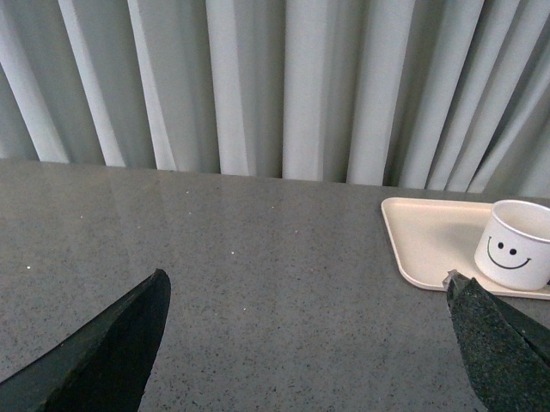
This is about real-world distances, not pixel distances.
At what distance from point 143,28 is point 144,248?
1.139 feet

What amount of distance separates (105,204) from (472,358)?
0.623 metres

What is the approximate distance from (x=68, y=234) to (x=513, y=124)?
2.496 feet

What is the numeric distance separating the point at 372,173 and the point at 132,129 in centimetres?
49.5

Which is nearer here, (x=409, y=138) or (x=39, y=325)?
(x=39, y=325)

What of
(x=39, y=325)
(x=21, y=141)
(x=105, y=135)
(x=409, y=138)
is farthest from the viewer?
(x=21, y=141)

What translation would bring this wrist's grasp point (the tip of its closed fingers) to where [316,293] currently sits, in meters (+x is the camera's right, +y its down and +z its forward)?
(0.044, 0.080, 0.324)

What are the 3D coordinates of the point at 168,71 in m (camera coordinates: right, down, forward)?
(-0.185, -0.246, 0.600)

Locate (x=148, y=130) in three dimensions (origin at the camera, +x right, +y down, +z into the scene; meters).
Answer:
(-0.258, -0.165, 0.700)

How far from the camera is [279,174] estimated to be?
735mm

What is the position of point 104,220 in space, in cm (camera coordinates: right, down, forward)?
(-27.9, 1.5, 56.1)

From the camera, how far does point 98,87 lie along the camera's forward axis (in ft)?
2.047

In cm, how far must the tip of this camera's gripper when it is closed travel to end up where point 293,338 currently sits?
29.0

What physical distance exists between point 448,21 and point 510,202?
0.284 m

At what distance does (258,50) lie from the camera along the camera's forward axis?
1.912ft

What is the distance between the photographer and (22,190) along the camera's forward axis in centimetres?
64.4

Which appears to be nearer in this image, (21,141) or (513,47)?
(513,47)

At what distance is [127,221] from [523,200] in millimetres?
733

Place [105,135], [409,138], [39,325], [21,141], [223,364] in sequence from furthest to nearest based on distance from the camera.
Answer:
1. [21,141]
2. [105,135]
3. [409,138]
4. [39,325]
5. [223,364]

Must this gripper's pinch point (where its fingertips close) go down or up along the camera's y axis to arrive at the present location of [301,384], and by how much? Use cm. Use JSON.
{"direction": "down", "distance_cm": 14.3}

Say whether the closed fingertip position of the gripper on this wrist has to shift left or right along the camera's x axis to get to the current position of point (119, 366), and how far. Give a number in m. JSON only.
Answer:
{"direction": "left", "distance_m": 0.043}

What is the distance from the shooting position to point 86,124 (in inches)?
28.36

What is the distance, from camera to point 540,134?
61.8cm

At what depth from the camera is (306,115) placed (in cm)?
62.0

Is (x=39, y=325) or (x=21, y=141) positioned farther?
(x=21, y=141)

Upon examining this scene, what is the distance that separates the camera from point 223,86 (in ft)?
1.964

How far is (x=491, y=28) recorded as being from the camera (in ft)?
1.634
